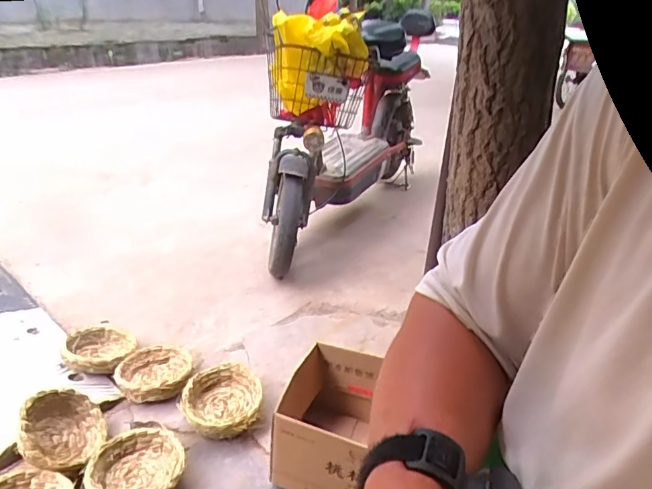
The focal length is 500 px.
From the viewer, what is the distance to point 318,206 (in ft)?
6.366

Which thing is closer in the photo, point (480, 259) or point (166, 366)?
point (480, 259)

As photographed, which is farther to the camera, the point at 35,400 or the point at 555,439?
the point at 35,400

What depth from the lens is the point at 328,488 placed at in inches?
36.80

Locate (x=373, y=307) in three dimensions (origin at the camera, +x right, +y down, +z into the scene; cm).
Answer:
(15.4, 20.6, 164.9)

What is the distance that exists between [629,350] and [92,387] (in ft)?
3.985

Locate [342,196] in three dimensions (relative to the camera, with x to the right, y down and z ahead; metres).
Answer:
(0.062, -0.180, 1.914)

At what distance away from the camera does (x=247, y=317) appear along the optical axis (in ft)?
5.094

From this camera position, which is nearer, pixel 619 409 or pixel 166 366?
pixel 619 409

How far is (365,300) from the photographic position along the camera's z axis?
5.478 ft

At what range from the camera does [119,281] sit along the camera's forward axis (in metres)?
1.671

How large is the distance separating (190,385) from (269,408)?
7.38 inches

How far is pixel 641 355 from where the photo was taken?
244 mm

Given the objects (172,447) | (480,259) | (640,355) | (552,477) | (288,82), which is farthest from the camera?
(288,82)

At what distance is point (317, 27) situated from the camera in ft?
4.371

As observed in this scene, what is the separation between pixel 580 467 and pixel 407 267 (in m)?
1.613

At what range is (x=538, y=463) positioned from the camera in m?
0.310

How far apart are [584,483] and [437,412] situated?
0.094 metres

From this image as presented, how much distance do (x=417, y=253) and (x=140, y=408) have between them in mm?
1262

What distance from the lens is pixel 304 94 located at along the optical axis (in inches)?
55.27

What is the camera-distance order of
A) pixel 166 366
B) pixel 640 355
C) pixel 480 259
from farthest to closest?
pixel 166 366 > pixel 480 259 > pixel 640 355

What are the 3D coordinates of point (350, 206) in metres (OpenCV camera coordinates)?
(0.108, -0.166, 2.234)

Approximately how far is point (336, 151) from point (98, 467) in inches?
55.83
